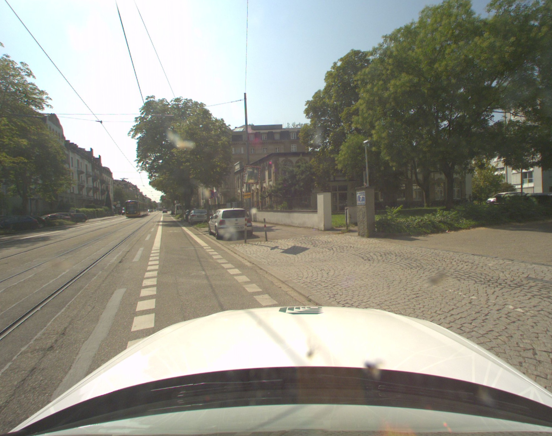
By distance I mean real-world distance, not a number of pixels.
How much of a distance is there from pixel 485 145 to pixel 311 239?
12255 mm

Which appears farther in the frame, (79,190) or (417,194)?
(79,190)

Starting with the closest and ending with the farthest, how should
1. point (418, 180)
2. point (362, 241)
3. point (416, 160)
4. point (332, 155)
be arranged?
point (362, 241) → point (416, 160) → point (332, 155) → point (418, 180)

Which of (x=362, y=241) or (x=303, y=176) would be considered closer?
(x=362, y=241)

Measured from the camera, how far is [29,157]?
93.4 ft

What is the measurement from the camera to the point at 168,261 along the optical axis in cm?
770

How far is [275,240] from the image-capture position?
10897 millimetres

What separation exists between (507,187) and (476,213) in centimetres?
4985

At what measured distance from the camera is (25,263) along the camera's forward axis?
8.34 m

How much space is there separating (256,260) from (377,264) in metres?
3.18

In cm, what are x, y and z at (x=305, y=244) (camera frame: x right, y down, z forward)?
(110, 90, 930)

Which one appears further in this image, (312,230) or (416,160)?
(416,160)

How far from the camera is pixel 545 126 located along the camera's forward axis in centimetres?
1506

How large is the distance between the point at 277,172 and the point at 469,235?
26659 millimetres

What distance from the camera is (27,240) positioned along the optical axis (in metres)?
16.4

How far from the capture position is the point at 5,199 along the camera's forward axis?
35646 mm

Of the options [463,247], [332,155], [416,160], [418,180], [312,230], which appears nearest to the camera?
[463,247]

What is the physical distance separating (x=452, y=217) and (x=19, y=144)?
32549mm

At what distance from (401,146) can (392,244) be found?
958 centimetres

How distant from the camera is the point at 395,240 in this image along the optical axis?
8.90m

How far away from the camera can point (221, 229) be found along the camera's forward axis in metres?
12.2

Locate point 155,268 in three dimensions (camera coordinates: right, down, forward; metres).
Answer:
(-2.92, 1.23, 6.82)

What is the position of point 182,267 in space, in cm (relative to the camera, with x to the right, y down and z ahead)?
(-230, 122, 686)
